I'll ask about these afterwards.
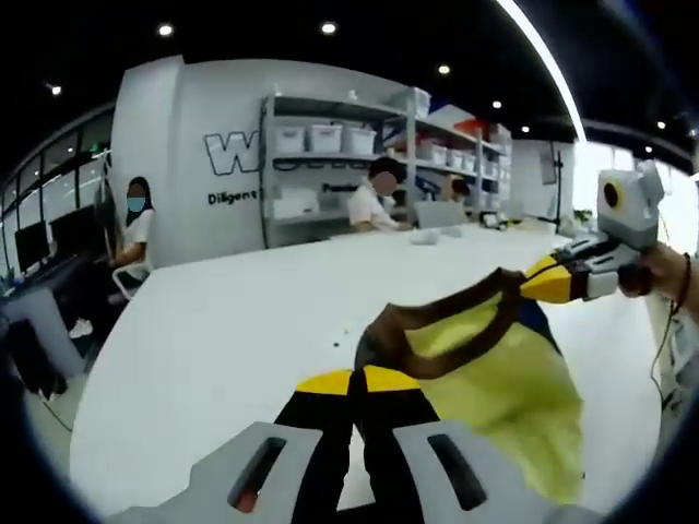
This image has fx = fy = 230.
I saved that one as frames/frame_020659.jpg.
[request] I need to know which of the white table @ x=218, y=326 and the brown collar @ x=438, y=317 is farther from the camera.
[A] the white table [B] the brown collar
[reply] A
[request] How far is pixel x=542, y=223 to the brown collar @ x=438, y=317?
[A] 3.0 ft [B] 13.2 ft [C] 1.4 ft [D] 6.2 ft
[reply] D
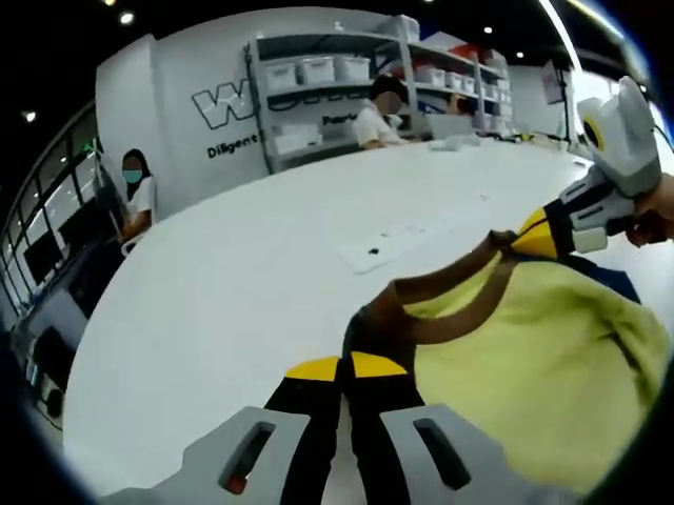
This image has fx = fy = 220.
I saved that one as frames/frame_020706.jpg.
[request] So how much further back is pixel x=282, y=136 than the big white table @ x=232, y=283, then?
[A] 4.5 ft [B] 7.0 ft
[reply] A
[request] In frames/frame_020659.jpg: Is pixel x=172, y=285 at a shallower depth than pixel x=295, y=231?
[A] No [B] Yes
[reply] B
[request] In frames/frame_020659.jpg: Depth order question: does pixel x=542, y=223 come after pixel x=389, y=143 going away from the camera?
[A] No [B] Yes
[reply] A
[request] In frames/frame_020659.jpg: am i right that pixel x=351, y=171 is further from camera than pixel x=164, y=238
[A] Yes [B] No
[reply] A
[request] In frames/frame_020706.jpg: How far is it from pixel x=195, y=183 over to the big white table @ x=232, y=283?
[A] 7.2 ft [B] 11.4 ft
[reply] A
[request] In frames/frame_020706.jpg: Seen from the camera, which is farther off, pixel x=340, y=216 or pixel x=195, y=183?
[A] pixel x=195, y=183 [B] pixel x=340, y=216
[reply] A
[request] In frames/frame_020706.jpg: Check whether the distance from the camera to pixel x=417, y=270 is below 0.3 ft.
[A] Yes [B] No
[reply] B
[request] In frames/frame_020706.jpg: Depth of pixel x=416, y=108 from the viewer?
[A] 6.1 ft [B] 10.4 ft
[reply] A
